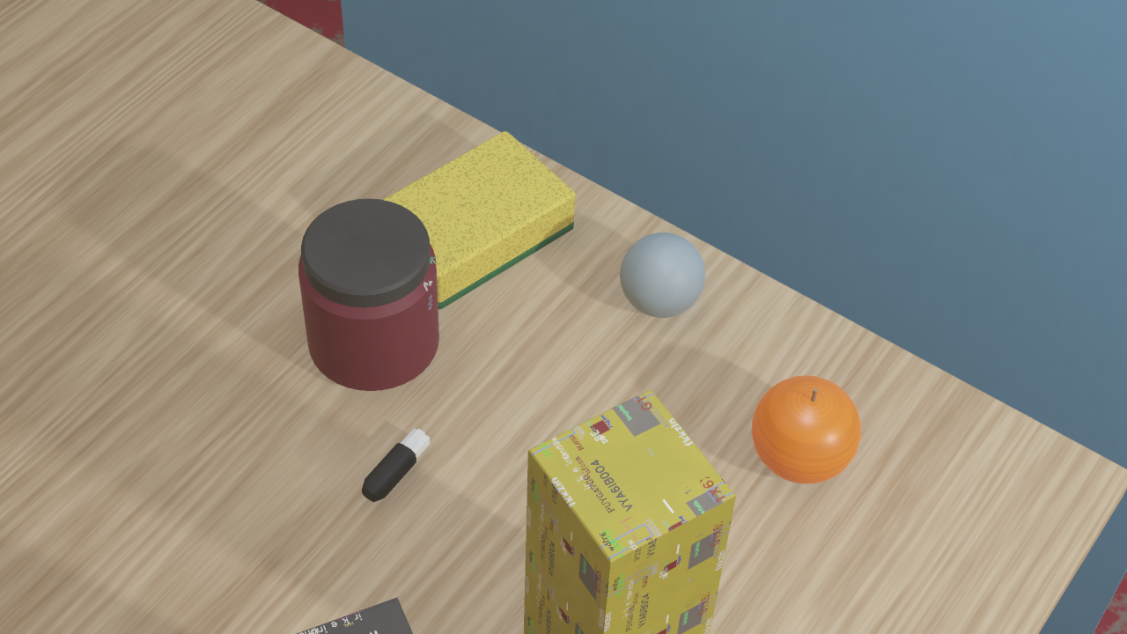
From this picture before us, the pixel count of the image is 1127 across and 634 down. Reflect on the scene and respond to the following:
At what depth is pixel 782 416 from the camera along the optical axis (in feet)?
3.37

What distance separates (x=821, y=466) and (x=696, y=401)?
10.3cm

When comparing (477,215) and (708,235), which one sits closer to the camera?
(477,215)

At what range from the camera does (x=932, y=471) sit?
107.0 cm

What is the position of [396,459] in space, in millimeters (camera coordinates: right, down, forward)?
(-98, 83, 1047)

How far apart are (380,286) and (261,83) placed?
29.9 cm

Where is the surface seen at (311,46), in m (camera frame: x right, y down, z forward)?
(-0.182, -0.195, 1.285)

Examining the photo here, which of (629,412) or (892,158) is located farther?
(892,158)

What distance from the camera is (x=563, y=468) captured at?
0.83 metres

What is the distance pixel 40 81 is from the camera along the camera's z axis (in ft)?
4.12

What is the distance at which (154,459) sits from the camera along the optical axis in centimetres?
105.9

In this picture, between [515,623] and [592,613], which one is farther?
[515,623]

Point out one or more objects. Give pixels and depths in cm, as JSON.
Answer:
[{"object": "sponge", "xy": [488, 212], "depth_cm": 114.3}, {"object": "jar", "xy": [369, 294], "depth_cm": 102.2}]

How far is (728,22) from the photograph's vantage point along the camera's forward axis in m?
1.54

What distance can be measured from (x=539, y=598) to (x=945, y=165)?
0.72 metres

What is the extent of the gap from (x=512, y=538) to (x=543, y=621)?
0.354ft

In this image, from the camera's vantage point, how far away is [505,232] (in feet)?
3.72

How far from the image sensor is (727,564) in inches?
40.37
